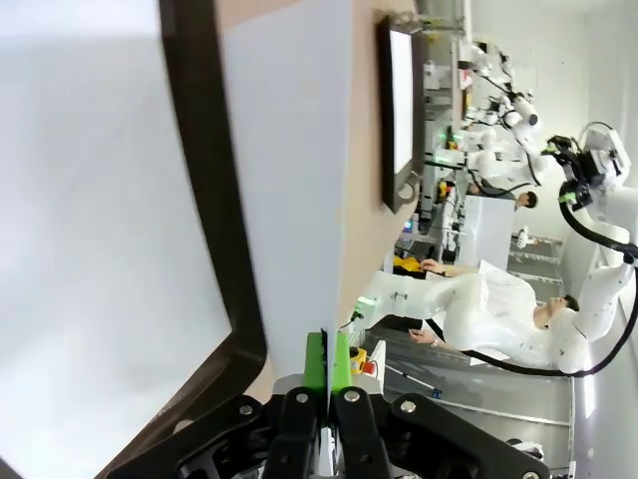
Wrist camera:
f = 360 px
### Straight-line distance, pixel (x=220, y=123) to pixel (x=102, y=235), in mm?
111 mm

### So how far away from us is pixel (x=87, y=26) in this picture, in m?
0.144 m

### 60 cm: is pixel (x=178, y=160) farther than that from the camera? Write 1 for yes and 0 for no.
0

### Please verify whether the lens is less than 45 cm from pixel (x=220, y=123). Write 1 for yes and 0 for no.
1

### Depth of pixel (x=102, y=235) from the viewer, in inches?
7.4 in

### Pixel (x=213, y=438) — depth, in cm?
8.5 cm

